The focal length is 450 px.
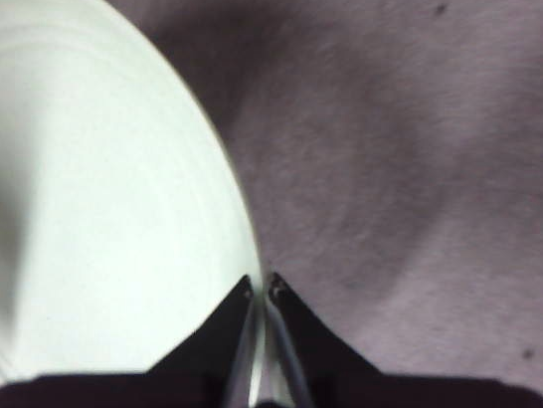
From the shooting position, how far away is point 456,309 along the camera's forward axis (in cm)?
22.0

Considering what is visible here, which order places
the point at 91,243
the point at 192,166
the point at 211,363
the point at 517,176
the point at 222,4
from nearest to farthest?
1. the point at 211,363
2. the point at 192,166
3. the point at 91,243
4. the point at 517,176
5. the point at 222,4

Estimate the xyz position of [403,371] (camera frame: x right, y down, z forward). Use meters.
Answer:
(0.066, 0.084, 0.227)

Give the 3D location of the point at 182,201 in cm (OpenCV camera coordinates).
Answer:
(-3.1, -0.1, 15.3)

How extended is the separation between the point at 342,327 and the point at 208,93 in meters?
0.14

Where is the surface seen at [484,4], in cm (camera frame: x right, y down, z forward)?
(9.9, -9.3, 21.1)

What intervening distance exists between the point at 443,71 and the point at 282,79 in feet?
0.26

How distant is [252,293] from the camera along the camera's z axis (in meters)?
0.12

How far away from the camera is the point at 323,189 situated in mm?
234

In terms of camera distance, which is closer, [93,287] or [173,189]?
[173,189]

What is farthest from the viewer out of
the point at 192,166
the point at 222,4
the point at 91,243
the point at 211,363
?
the point at 222,4

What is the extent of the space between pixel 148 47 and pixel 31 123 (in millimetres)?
73

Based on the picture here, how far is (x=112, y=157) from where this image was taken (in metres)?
0.16

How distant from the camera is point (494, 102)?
212 mm

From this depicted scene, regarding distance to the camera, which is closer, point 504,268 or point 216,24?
point 504,268

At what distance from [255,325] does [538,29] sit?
7.51 inches

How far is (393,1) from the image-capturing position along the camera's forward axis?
0.22 m

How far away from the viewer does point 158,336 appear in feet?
0.55

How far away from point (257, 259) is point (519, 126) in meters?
0.15

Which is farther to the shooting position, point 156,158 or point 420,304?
point 420,304

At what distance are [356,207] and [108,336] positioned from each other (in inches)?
5.13

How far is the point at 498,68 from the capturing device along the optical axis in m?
0.21

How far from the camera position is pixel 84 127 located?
161 millimetres
